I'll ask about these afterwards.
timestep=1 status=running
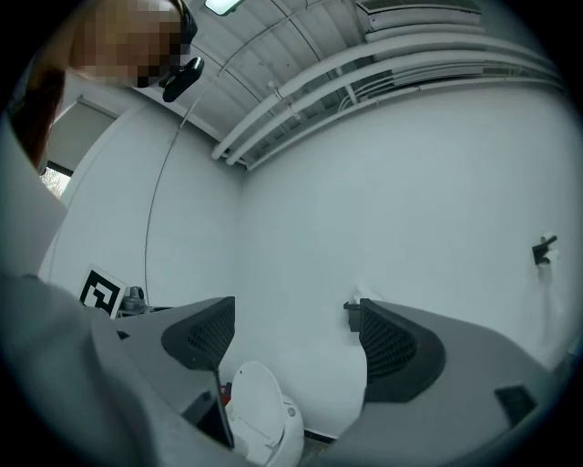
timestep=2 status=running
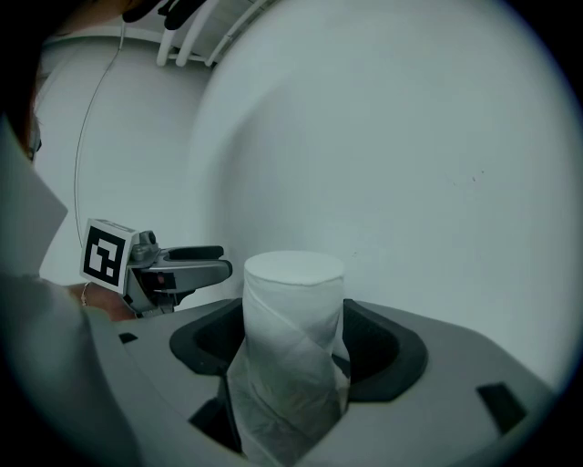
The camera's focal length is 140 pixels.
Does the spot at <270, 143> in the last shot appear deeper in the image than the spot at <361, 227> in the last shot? Yep
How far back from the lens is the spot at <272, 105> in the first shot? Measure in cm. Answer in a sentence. The range from the camera to the spot at <272, 105> in the first shot is 87.8 cm.
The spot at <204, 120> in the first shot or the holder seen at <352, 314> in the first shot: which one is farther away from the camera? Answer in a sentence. Of the spot at <204, 120> in the first shot and the holder seen at <352, 314> in the first shot, the one farther from the camera is the spot at <204, 120> in the first shot.
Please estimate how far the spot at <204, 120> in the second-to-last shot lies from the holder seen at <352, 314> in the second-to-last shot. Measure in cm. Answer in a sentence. The Euclidean distance from the spot at <204, 120> in the second-to-last shot to the holder seen at <352, 314> in the second-to-last shot measures 200.8 cm.
